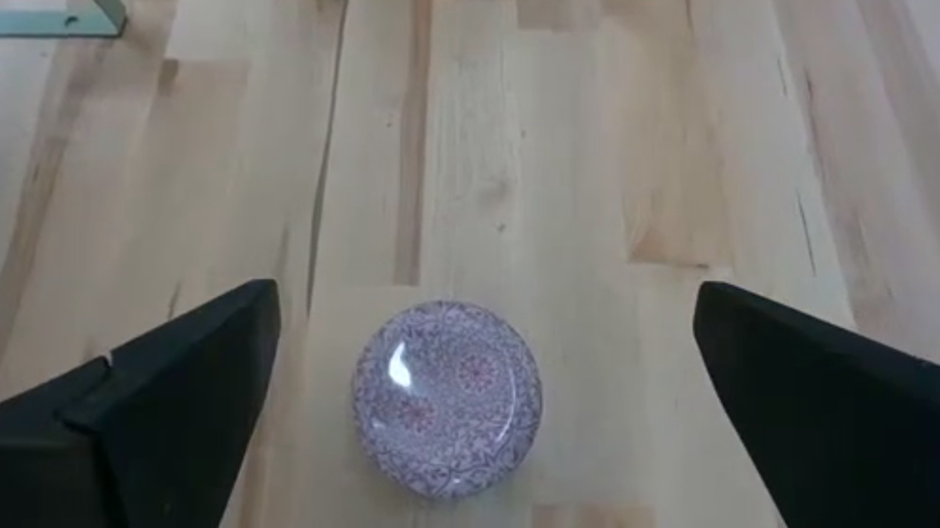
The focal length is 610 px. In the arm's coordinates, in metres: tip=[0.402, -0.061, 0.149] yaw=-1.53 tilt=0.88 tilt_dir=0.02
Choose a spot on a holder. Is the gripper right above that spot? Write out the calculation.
Holder: pixel (446, 395)
Spot straight below the gripper: (462, 413)
Gap right in the image ≈ -0.005 m
Gap up in the image ≈ 0.005 m
Image right, in the arm's axes = (cos(yaw), sin(yaw)) = (cos(-1.53), sin(-1.53)) = (0.041, -0.999)
Image up, in the arm's axes = (-sin(yaw), cos(yaw)) = (0.999, 0.041)
Move = gap right × image right + gap up × image up = -0.005 × (0.041, -0.999) + 0.005 × (0.999, 0.041) = (0.005, 0.005) m
New position = tip + move = (0.402, -0.061) + (0.005, 0.005) = (0.407, -0.056) m
Distance to move = √(0.005² + 0.005²) = 0.007 m
Lined up (within 0.02 m)? 0.007 < 0.02, so yes
